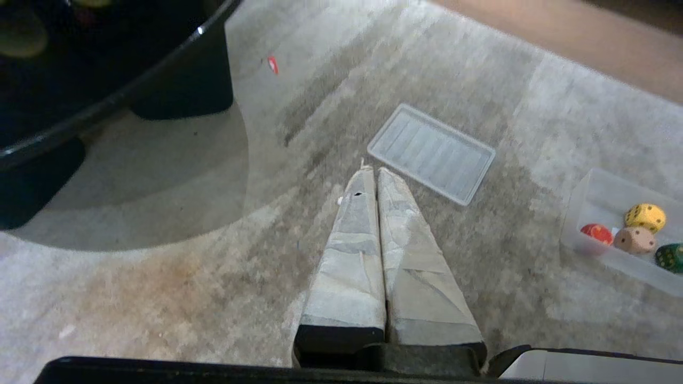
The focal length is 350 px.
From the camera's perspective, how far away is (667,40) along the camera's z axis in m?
1.058

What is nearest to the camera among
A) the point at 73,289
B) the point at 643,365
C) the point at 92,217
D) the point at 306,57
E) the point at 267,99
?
the point at 643,365

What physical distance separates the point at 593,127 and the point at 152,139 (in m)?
1.122

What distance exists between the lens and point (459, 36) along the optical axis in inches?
40.96

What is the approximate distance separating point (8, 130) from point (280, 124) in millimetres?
584

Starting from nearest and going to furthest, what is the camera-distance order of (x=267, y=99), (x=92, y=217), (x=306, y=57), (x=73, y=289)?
(x=73, y=289) < (x=92, y=217) < (x=267, y=99) < (x=306, y=57)

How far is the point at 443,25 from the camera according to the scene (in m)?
1.062

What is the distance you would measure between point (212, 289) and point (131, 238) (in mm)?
217

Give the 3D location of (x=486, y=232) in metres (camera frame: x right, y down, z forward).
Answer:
(0.316, 0.074, 0.749)

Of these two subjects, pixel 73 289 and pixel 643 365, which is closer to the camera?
pixel 643 365

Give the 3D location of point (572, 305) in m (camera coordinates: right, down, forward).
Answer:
(0.462, 0.213, 0.684)

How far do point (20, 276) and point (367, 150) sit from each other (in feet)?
2.528

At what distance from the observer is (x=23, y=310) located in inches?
25.80

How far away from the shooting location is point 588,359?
411 mm

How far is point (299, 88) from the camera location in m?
0.925

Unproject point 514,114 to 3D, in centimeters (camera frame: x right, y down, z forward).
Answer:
(45.4, -22.3, 90.2)

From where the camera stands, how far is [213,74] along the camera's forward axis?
768 mm

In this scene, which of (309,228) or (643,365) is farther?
(309,228)

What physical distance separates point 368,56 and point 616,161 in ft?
2.282

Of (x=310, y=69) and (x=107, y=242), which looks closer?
(x=107, y=242)

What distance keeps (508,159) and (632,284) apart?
14.12 inches

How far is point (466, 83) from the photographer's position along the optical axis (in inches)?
37.38

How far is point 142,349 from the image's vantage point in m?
0.630
